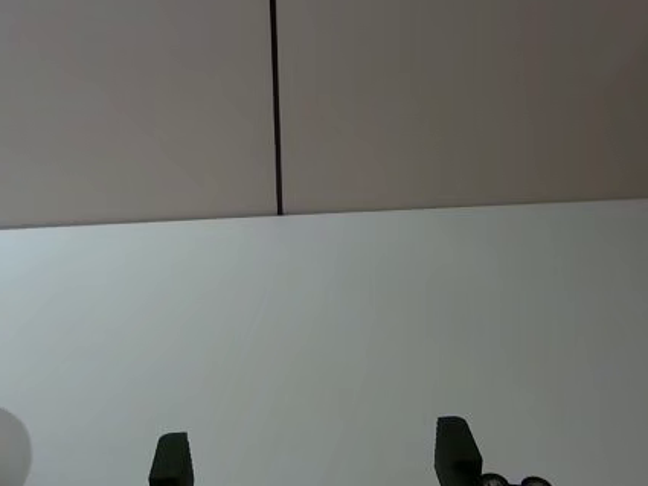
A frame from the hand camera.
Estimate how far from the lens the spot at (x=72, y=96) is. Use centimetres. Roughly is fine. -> 41 cm.
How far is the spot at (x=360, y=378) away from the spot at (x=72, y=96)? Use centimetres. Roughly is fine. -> 27 cm.
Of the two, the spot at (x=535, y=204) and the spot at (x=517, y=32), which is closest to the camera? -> The spot at (x=517, y=32).
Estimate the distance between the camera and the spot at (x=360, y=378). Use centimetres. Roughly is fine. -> 35 cm.
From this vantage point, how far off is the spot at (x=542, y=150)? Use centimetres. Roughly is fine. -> 47 cm.
